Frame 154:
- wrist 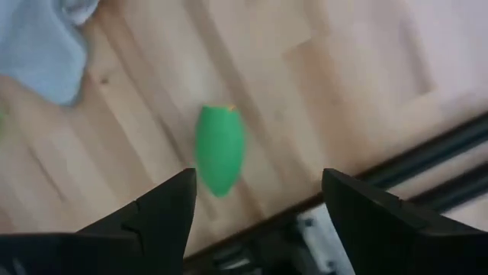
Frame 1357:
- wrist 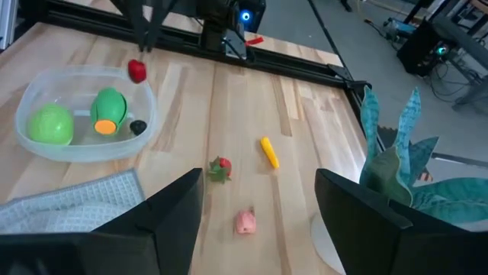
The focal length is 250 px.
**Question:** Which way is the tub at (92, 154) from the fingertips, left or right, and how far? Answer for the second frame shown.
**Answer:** Left: 19.6 cm

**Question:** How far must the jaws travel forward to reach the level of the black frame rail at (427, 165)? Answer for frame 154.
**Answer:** 12.6 cm

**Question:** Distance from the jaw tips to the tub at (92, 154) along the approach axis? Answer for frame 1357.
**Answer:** 18.2 cm

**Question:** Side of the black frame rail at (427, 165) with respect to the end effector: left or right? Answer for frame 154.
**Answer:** Right

